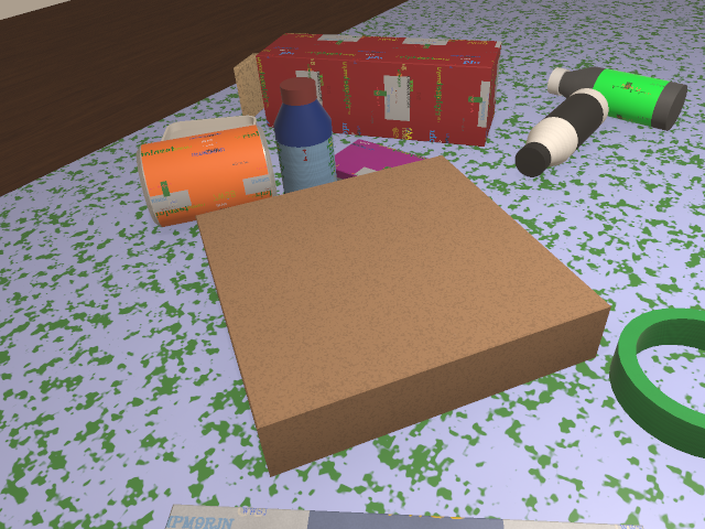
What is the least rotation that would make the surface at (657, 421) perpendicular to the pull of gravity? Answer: 90°
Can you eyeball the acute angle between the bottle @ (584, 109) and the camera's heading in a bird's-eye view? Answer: 41°
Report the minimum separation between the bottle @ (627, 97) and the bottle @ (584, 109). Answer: 0.024 metres
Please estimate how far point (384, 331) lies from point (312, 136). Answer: 0.212 metres
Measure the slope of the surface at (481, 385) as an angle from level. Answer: 90°
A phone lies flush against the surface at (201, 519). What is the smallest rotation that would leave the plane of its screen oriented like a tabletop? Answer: 0°
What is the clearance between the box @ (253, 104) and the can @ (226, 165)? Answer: 0.152 metres
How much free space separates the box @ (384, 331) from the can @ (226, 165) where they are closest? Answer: 0.035 metres
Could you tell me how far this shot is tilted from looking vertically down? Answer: 51°
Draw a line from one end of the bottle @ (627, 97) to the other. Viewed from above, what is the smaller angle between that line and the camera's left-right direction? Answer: 43°
